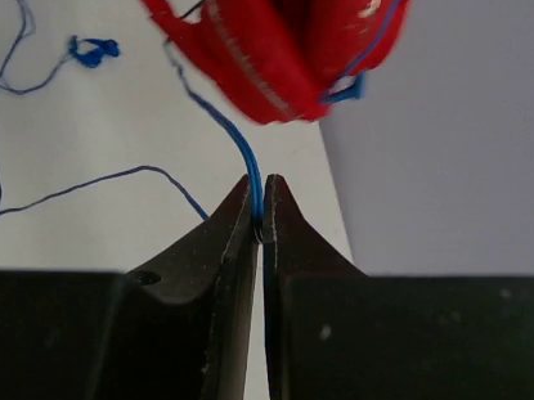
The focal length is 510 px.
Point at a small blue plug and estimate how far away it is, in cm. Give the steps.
Position in the image: (93, 49)
Edge pixels: (69, 50), (117, 56)
Apparent size = sqrt((117 - 69)^2 + (56 - 50)^2) = 48 px
Physical size: about 4.6 cm
Depth = focal length * physical size / apparent size = 510 * 4.6 / 48 = 48.9 cm
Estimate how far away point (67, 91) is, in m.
0.470
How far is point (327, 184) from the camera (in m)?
0.725
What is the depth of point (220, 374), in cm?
6.2
